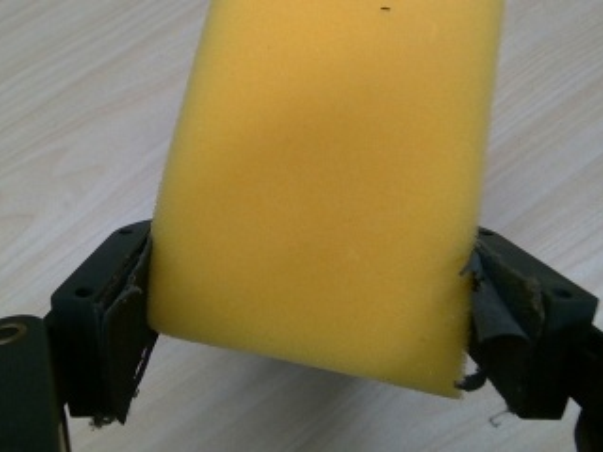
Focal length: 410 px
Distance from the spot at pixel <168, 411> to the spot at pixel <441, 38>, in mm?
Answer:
161 mm.
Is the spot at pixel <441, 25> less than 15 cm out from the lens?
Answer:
Yep.
